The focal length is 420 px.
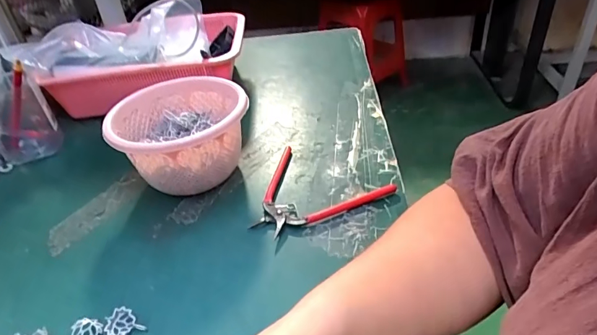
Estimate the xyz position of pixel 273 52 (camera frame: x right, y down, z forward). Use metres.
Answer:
(-0.045, -0.205, 0.743)

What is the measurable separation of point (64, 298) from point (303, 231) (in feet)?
0.708

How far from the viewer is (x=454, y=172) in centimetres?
31.7

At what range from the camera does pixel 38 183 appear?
1.714 ft

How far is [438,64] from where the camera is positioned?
2.302m

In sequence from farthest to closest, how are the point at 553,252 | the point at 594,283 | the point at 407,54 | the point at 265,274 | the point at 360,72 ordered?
the point at 407,54 > the point at 360,72 > the point at 265,274 > the point at 553,252 > the point at 594,283

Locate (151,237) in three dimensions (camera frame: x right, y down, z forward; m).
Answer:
(-0.145, 0.069, 0.412)

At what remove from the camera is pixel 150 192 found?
1.487ft

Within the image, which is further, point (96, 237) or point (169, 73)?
point (169, 73)

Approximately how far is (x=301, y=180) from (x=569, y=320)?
308 millimetres

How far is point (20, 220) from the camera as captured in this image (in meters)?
0.460

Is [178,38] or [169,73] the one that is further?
[178,38]

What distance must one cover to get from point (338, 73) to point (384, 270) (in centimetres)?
42.6

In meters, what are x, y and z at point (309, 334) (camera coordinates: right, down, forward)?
(0.006, 0.085, 0.213)

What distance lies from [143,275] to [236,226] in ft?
0.310

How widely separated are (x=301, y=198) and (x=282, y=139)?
11.0 cm

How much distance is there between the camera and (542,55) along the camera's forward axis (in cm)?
199.1

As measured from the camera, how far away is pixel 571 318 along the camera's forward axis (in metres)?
0.180

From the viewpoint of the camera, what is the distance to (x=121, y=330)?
324 millimetres

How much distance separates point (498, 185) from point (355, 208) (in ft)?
0.522

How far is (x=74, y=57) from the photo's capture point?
55.5cm

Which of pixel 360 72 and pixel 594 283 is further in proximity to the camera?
pixel 360 72

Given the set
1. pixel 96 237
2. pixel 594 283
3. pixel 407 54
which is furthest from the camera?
pixel 407 54
